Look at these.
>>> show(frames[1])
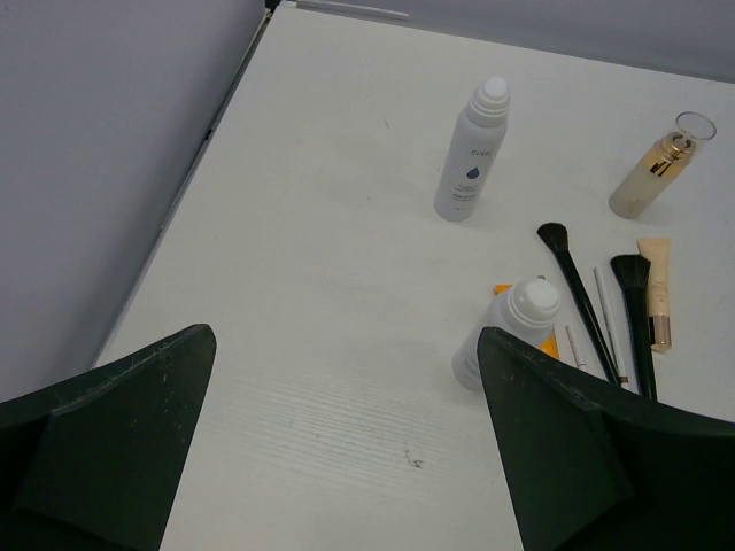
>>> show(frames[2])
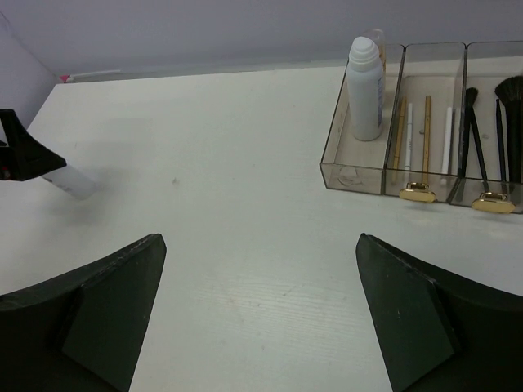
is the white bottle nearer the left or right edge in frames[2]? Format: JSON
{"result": "right"}
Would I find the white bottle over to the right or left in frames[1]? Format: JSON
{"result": "right"}
